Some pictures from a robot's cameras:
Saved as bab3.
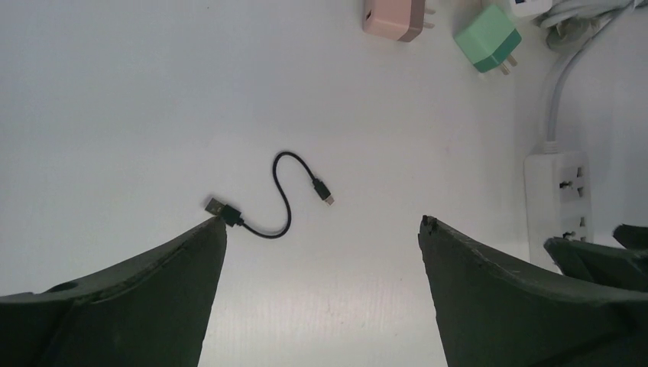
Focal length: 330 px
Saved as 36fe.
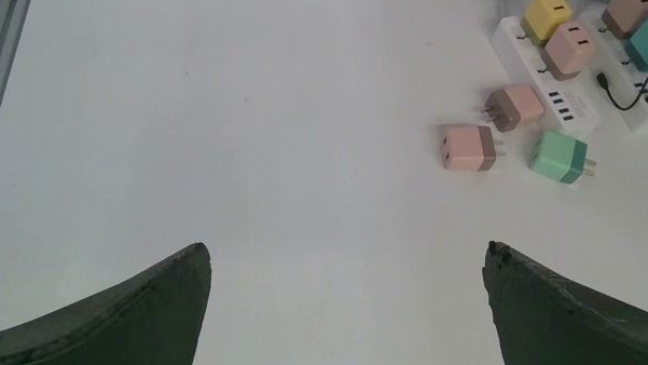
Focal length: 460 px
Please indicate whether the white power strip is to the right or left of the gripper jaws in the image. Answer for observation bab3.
right

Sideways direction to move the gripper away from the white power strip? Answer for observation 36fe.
left

